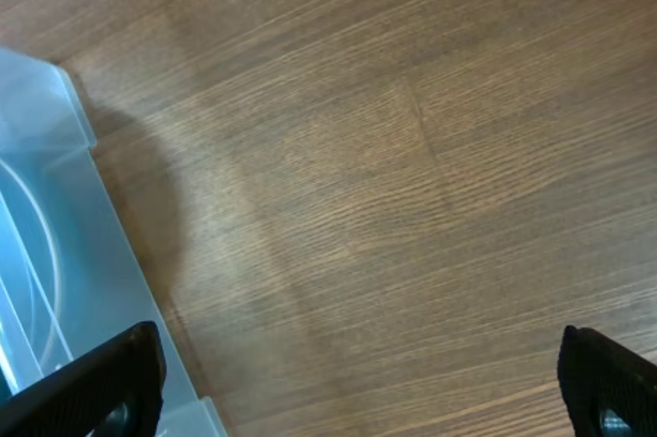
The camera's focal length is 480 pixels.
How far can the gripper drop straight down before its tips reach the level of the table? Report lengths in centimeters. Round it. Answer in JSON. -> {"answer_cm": 22}
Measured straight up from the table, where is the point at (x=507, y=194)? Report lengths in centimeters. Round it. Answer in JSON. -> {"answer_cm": 0}
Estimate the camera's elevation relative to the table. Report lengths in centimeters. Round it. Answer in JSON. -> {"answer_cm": 31}
